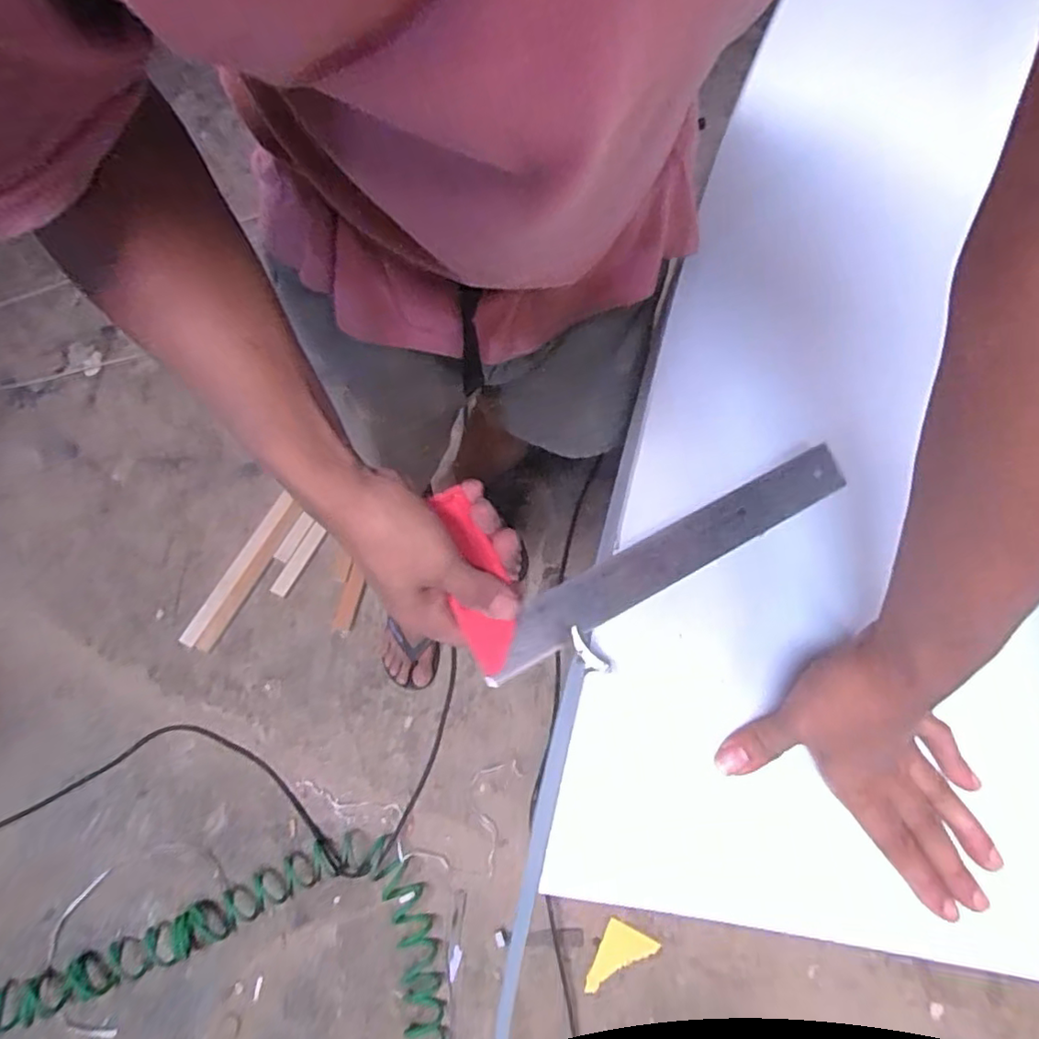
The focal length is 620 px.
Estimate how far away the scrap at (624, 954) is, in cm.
100.9
